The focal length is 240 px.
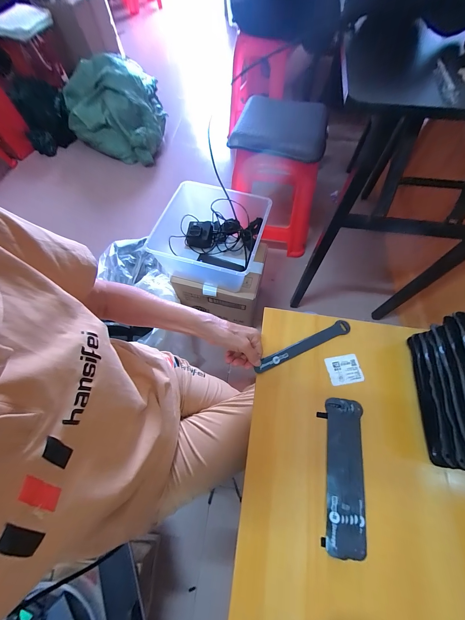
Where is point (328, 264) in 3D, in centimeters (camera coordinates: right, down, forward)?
(43.3, -20.6, 106.2)

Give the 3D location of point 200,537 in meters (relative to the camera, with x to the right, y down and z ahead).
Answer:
(-0.094, 0.673, 0.696)

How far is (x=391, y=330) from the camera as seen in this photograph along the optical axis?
456 millimetres

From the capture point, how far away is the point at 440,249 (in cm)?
89.9

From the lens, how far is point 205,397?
49.6 centimetres

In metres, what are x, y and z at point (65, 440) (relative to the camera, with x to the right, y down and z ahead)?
(-0.149, 0.116, 0.211)

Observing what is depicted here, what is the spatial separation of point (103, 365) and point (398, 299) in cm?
96.5

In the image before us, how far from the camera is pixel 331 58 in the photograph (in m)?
1.095

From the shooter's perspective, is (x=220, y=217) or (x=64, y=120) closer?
(x=220, y=217)

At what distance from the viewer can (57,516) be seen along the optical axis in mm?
202

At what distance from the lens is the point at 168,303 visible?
1.305 ft

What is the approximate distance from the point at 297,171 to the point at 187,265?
520 mm

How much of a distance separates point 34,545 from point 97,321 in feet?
0.652

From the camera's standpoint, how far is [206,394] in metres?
0.500

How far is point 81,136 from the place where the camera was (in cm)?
153.8

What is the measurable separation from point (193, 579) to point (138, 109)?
6.963ft

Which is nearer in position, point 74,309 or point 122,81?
point 74,309

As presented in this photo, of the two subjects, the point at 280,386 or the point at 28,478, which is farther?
the point at 280,386

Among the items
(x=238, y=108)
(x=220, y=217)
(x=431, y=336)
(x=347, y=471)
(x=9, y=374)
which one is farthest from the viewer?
(x=238, y=108)

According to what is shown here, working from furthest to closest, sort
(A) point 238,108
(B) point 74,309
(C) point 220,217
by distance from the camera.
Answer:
(A) point 238,108, (C) point 220,217, (B) point 74,309

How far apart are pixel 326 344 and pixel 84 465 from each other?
0.397 m

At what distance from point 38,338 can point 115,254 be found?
2.541 ft

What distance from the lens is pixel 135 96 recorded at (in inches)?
55.62
